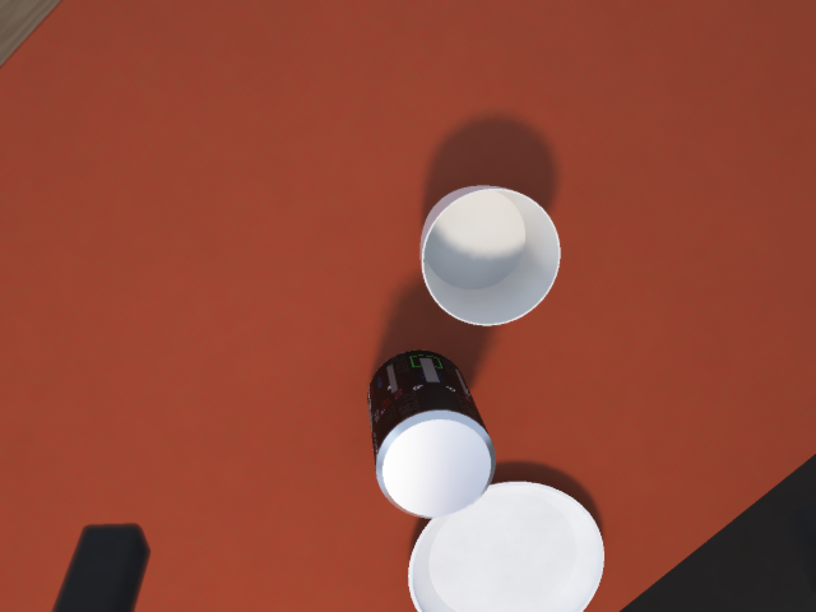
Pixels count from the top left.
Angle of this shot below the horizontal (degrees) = 72
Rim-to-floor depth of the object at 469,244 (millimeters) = 57
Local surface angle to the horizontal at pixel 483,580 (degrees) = 0
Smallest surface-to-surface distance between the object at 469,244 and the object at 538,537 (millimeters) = 147
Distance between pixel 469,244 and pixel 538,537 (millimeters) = 251
